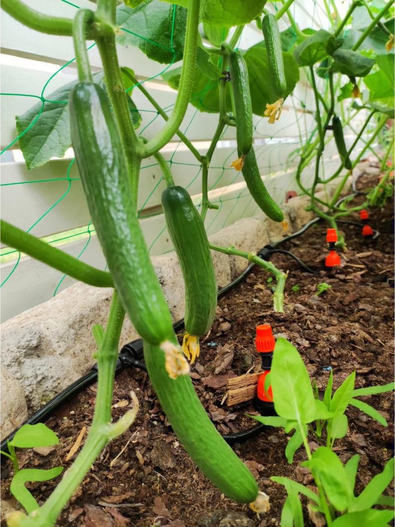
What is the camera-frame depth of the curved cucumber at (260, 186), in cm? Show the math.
Opposite edges: (247, 153), (279, 223)
Actual size parallel to the image plane ≈ 7.0 cm
Size in the image = √((279 - 247)² + (223 - 153)²) = 77 px
Focal length ≈ 400 px
Depth = focal length × actual size / size in the image = 400 × 7.0 / 77 = 36.4 cm
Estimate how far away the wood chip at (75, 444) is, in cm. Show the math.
Opposite edges: (86, 427), (66, 461)
Actual size parallel to the image plane ≈ 2.9 cm
Size in the image = √((86 - 66)² + (461 - 427)²) = 39 px
Depth = focal length × actual size / size in the image = 400 × 2.9 / 39 = 29.7 cm
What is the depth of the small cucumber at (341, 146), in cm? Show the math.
Opposite edges: (333, 115), (348, 170)
Actual size parallel to the image plane ≈ 8.7 cm
Size in the image = √((348 - 333)² + (170 - 115)²) = 57 px
Depth = focal length × actual size / size in the image = 400 × 8.7 / 57 = 61.1 cm
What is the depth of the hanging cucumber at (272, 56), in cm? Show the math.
Opposite edges: (267, 13), (282, 98)
Actual size parallel to the image plane ≈ 7.3 cm
Size in the image = √((282 - 267)² + (98 - 13)²) = 86 px
Depth = focal length × actual size / size in the image = 400 × 7.3 / 86 = 34.0 cm
